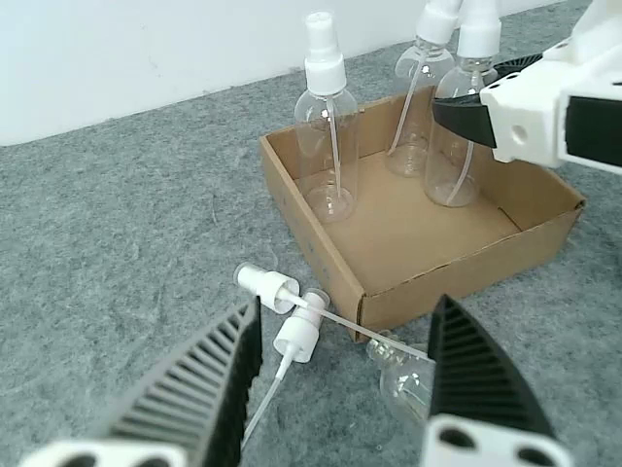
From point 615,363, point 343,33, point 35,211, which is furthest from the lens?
point 343,33

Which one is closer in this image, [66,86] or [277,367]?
[277,367]

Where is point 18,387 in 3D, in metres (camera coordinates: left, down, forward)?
(0.174, 0.090, 0.262)

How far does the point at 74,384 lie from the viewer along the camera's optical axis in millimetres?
260

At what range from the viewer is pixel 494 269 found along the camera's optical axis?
0.267 m

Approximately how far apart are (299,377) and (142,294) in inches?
4.81

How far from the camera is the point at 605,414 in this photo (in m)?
0.226

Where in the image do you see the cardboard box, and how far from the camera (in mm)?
[467,272], 257 mm

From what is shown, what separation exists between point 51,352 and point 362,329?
193 millimetres

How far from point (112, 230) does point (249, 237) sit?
0.106 meters

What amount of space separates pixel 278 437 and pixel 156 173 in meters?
0.236

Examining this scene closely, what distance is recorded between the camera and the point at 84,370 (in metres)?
0.264

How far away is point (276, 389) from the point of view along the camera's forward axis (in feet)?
0.800

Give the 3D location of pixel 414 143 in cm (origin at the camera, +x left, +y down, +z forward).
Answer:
(-8.5, -7.6, 35.5)

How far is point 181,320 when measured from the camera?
277 mm

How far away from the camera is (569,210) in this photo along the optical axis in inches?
10.24

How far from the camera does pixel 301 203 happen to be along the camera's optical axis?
0.903 feet

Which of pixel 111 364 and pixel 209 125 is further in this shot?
pixel 209 125
